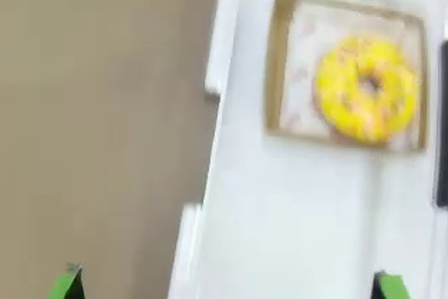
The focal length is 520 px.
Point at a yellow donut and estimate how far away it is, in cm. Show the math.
Position in the image: (364, 86)
Edge pixels: (336, 45), (394, 133)
Size in the image = sqrt((394 - 336)**2 + (133 - 45)**2) = 105 px
True size ~ 9.1 cm
Depth = focal length * true size / size in the image = 520 * 9.1 / 105 = 45.1 cm
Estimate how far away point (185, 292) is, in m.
0.394
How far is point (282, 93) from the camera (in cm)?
44.9
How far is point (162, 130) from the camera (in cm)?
45.1
